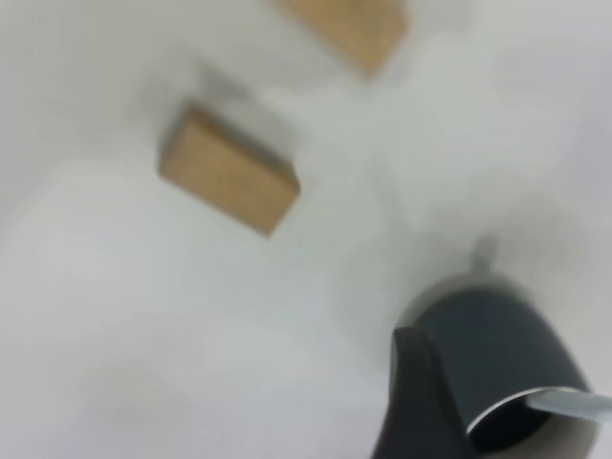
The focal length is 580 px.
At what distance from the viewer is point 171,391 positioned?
351 mm

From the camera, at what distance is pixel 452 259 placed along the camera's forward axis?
0.337 meters

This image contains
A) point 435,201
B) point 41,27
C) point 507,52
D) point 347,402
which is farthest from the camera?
point 347,402

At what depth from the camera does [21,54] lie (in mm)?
248

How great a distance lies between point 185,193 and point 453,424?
0.736 feet

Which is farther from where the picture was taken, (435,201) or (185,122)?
(435,201)

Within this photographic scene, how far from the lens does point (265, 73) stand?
267 millimetres

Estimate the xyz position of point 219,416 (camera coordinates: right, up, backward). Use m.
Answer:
(-0.058, -0.112, -0.366)

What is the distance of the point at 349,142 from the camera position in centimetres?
29.1

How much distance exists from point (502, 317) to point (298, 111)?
15.7 centimetres

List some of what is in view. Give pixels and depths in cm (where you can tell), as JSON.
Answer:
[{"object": "cup", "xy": [497, 355], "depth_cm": 29.4}, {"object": "spoon", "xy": [574, 404]}]

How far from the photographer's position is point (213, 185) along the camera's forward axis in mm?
259

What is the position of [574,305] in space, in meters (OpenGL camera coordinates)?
(0.163, -0.043, -0.369)

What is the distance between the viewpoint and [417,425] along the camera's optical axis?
0.292 ft

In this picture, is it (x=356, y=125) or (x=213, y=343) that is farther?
(x=213, y=343)

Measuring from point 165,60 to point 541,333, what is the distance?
0.233 meters

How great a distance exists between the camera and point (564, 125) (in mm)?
306

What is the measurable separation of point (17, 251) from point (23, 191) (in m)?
0.033
